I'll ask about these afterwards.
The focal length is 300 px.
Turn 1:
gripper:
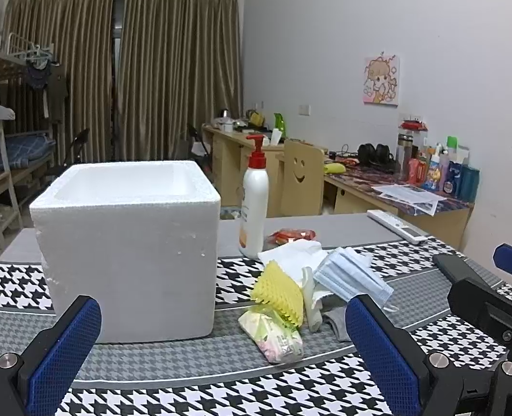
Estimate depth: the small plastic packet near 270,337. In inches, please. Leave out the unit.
11.3
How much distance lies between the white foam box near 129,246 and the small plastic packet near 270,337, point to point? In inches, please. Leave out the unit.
6.7
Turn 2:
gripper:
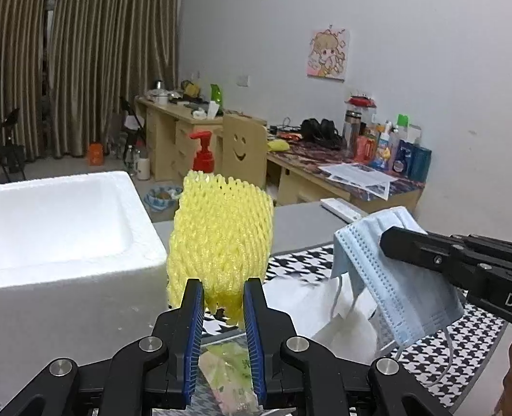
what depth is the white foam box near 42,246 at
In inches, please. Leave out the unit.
10.1
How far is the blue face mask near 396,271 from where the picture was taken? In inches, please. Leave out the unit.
6.5
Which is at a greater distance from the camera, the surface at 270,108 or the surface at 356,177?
surface at 270,108
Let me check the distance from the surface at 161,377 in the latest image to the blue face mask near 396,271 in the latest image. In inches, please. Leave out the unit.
5.9
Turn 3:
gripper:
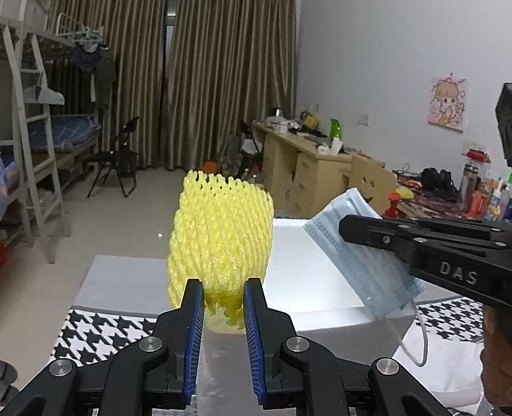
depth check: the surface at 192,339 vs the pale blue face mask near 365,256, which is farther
pale blue face mask near 365,256
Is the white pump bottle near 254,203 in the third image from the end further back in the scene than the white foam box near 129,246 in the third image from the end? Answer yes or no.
Yes.
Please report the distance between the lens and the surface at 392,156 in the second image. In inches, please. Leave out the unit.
47.9
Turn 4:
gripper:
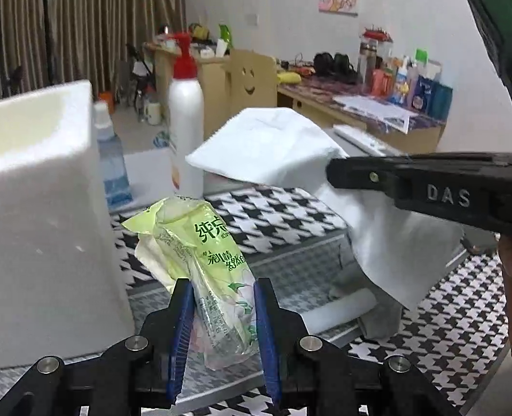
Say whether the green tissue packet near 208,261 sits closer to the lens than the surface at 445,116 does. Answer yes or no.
Yes.
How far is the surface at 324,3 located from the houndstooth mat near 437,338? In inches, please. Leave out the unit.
67.8
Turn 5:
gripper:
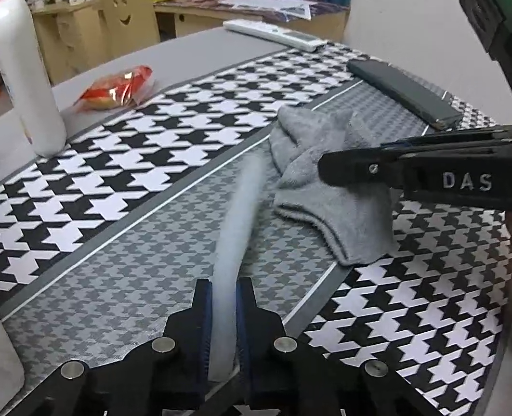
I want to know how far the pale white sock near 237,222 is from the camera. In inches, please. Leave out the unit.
5.1
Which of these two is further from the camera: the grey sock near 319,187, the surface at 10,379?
grey sock near 319,187
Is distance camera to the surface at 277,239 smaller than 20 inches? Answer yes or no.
Yes.
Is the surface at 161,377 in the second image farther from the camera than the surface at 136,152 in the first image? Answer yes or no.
No.
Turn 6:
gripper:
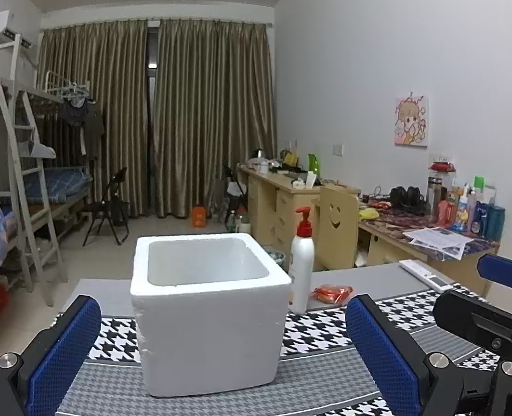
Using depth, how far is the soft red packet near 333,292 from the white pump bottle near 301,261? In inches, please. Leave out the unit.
5.1
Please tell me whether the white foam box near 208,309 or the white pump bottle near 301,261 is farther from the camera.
white pump bottle
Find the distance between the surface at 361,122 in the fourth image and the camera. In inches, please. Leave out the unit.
30.0
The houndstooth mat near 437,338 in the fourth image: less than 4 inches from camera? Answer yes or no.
No.
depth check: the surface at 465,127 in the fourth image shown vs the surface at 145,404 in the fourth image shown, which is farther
surface at 465,127 in the fourth image shown
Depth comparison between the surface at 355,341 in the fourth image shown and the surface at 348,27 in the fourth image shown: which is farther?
surface at 348,27 in the fourth image shown
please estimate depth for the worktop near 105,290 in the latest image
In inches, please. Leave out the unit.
21.8
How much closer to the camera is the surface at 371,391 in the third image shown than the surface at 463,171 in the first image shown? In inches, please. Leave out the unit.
39.9
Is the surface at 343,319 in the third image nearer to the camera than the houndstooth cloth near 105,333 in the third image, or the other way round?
surface at 343,319 in the third image
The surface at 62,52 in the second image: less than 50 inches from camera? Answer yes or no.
No.
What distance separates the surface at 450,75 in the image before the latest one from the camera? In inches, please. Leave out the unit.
33.2
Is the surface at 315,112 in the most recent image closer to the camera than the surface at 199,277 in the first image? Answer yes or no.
No.
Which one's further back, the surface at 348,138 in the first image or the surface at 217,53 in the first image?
surface at 217,53 in the first image
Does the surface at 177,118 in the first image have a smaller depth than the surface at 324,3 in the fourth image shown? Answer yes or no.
No.
